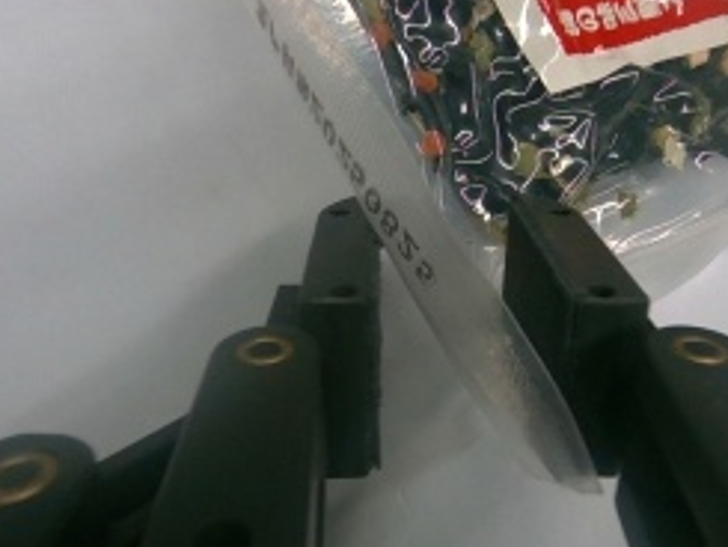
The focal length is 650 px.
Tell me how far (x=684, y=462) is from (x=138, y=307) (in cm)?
7.8

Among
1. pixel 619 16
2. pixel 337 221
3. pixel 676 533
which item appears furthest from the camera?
pixel 619 16

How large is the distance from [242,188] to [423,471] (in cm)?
5.6

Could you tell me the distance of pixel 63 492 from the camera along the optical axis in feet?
0.187

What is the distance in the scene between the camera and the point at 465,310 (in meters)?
0.098

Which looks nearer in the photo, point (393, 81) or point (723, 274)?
point (393, 81)

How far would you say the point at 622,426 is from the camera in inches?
3.04

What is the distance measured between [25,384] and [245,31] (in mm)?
74

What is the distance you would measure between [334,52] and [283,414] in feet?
0.205

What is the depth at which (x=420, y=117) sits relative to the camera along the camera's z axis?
102 mm

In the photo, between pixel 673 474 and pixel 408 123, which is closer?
pixel 673 474

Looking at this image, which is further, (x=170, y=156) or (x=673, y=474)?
(x=170, y=156)

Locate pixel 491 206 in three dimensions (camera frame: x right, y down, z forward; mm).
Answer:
(20, -11, 102)

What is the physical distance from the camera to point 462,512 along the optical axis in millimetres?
102

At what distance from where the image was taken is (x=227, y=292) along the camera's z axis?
10.6 cm

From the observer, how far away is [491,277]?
103 mm

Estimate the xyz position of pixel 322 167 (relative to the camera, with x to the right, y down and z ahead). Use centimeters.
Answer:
(-0.7, -1.8, 11.2)

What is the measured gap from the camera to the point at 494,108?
0.375ft

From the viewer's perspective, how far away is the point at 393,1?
4.06 inches

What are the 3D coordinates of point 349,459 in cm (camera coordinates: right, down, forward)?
(-0.2, 2.4, 8.2)

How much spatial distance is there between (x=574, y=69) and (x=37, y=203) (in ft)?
0.314

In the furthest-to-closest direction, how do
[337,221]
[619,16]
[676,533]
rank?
[619,16]
[337,221]
[676,533]

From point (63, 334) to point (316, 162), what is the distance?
0.049 meters
